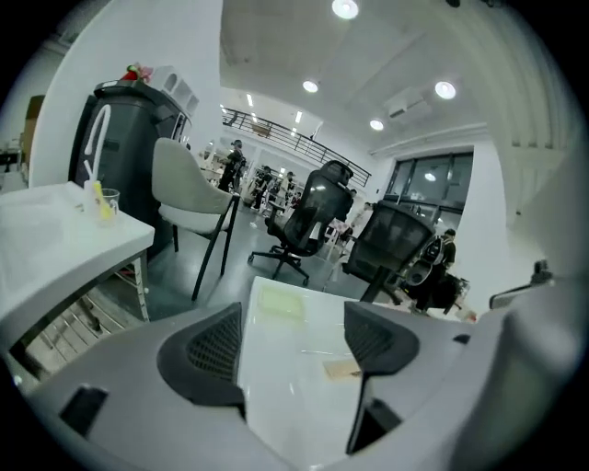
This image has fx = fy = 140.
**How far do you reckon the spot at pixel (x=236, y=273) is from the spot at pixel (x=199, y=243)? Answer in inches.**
approx. 22 inches

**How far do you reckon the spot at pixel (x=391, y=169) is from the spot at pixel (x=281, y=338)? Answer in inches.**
approx. 278 inches

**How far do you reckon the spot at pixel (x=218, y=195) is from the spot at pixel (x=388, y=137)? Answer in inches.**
approx. 291 inches

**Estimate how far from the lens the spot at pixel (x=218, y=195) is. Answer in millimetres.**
approx. 579 millimetres

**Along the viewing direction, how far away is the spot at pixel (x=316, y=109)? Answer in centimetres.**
approx. 461 centimetres

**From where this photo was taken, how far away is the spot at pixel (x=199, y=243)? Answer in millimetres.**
approx. 1256 millimetres

